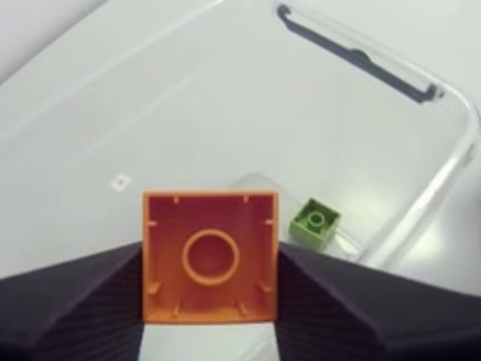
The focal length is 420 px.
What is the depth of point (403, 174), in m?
0.374
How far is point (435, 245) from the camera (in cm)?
32.4
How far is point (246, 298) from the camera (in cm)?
9.4
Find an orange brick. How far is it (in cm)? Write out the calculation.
Pixel: (210, 255)
Opposite edges: (209, 189), (209, 322)
Apparent size = 322 - 189 = 133 px
Physical size ≈ 3.2 cm
Distance = focal length × physical size / apparent size = 420 × 3.2 / 133 = 10.1 cm
